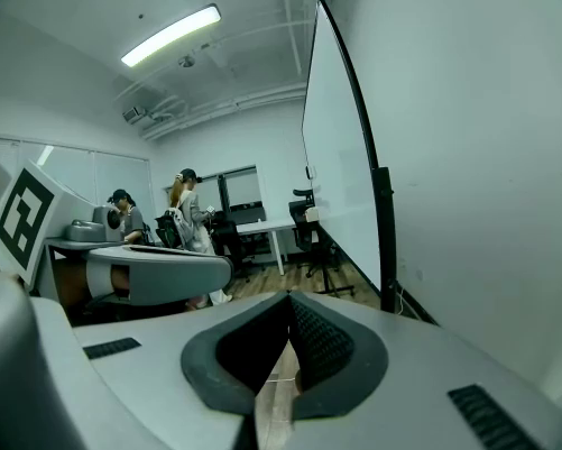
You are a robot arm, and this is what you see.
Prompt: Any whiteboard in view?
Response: yes

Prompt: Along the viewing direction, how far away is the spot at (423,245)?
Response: 104.0 centimeters

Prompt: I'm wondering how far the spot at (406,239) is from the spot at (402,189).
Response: 44.0 centimeters

